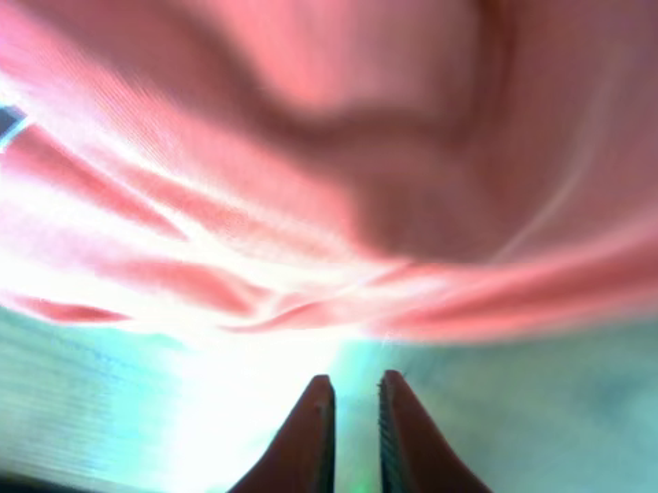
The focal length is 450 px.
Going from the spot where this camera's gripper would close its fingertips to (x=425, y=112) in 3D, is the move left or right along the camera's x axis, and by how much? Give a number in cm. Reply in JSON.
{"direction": "right", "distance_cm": 3.0}

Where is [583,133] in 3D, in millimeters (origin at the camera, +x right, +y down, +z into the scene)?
(92, -41, 154)

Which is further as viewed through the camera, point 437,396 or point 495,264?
point 437,396

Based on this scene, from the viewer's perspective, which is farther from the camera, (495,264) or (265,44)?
(495,264)

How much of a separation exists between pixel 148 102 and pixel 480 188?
12.8cm

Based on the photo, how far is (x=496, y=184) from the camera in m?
0.168

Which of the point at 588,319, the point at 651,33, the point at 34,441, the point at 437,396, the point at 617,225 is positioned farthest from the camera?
the point at 34,441

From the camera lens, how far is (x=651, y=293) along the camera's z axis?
7.24 inches

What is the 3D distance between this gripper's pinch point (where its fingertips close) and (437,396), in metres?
0.146

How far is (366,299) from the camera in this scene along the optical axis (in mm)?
199

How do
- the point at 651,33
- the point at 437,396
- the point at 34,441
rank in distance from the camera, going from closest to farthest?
1. the point at 651,33
2. the point at 437,396
3. the point at 34,441

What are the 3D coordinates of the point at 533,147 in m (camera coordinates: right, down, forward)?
(0.076, -0.037, 0.160)

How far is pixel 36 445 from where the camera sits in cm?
27.7

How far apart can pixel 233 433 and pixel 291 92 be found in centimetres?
19.0

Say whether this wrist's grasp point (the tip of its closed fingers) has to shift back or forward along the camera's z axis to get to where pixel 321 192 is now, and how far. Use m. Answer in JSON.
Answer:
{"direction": "forward", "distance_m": 0.080}

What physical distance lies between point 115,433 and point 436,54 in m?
0.263

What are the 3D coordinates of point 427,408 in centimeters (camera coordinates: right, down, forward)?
(5.1, 8.5, 23.0)

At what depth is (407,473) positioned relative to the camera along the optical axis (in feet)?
0.186

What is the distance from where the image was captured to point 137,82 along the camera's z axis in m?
0.162

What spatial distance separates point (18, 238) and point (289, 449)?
0.195 meters

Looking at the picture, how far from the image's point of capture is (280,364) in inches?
8.84

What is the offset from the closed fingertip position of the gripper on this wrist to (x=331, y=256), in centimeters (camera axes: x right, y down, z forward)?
(-0.4, -3.0, 8.9)

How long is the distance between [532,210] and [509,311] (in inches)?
2.02

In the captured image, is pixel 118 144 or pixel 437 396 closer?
pixel 118 144

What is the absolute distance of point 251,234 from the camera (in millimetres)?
182

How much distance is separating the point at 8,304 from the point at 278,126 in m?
0.167

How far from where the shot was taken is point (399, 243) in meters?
0.179
